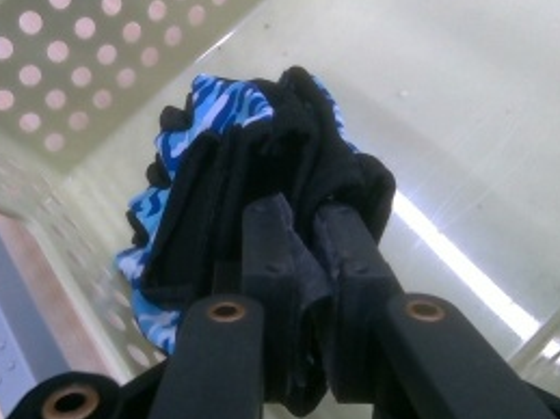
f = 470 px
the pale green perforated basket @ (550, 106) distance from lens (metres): 0.18
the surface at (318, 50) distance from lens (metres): 0.22
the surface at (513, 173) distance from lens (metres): 0.17
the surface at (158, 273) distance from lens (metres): 0.11
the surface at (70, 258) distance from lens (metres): 0.16
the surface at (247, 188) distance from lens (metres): 0.09
